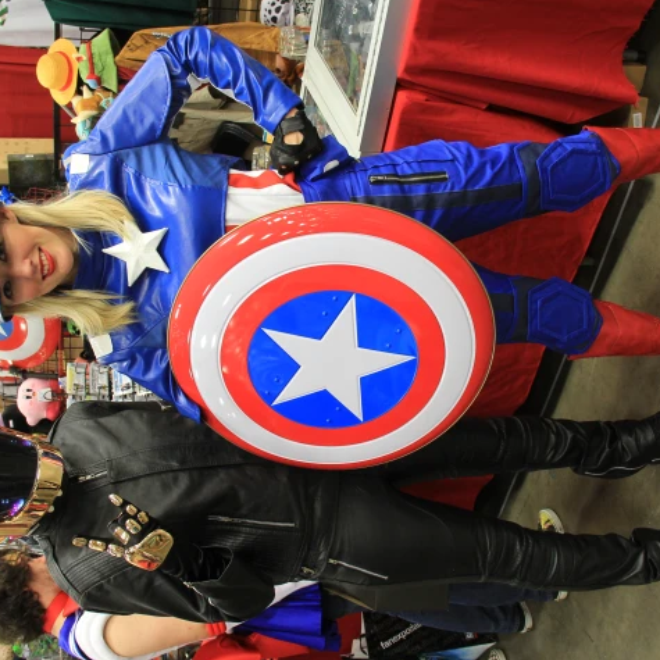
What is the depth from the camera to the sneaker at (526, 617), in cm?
285.2
